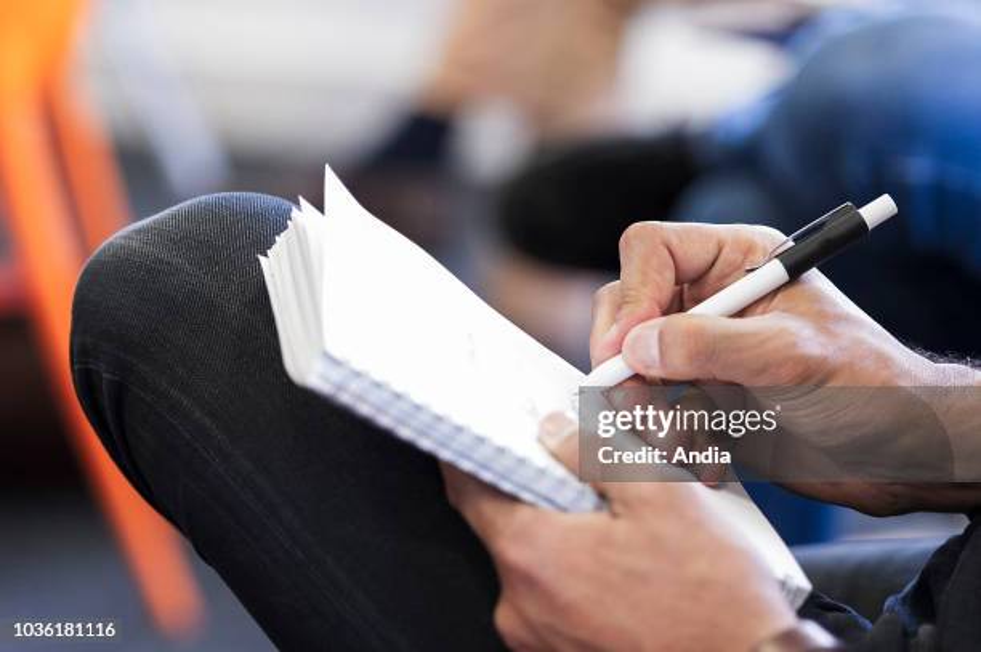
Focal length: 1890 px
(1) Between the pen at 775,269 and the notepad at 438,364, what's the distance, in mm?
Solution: 142 mm.
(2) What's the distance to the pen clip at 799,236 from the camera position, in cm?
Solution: 72.6 cm.
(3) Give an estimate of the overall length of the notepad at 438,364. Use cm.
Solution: 22.1 cm.
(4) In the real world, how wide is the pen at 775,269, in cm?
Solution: 1.0 cm.
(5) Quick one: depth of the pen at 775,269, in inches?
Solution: 27.9 in.
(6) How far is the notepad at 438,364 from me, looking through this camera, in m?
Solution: 0.652 m.
